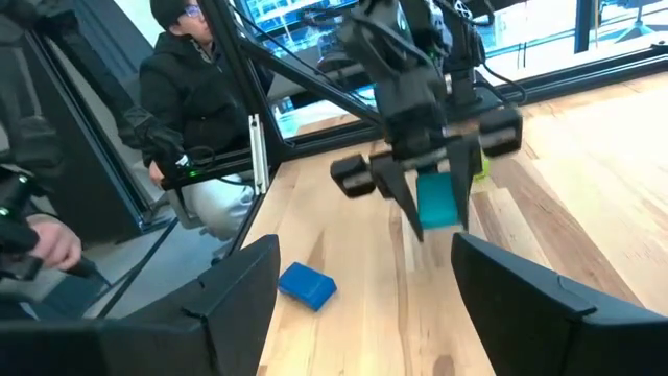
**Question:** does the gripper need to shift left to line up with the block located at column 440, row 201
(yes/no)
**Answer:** no

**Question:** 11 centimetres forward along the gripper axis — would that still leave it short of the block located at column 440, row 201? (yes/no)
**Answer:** yes

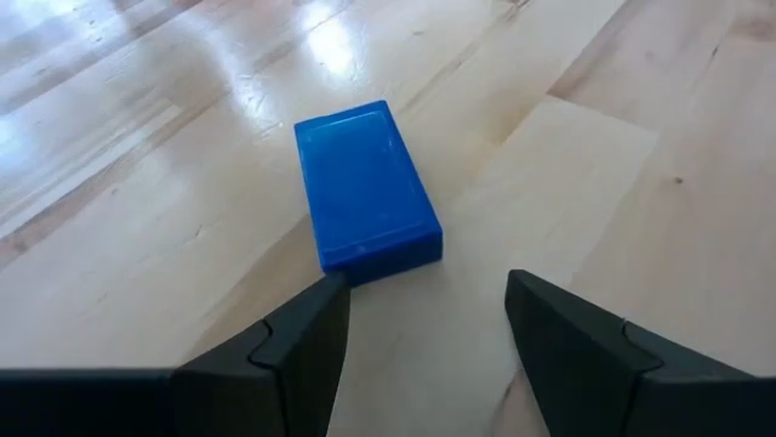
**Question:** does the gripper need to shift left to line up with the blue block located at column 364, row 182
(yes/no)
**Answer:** yes

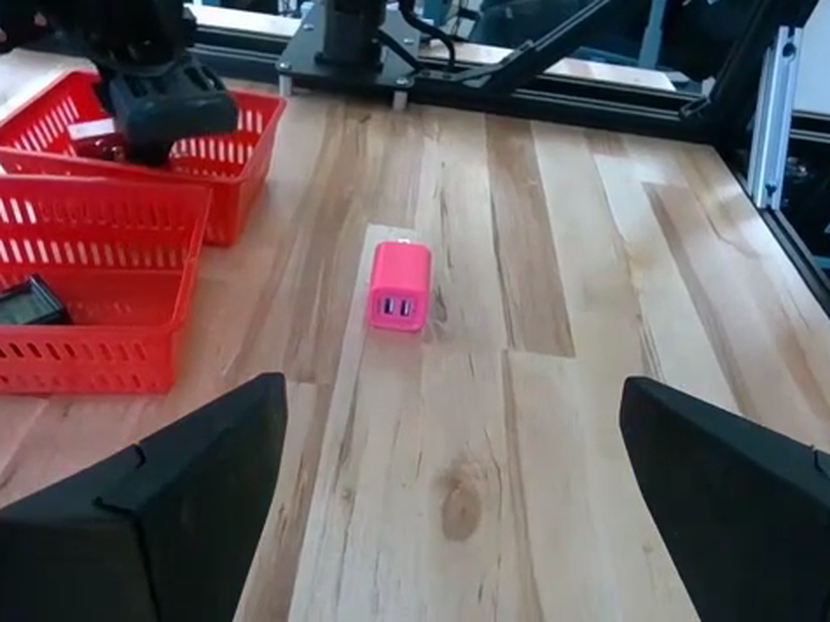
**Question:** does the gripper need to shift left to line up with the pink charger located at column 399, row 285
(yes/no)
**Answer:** yes

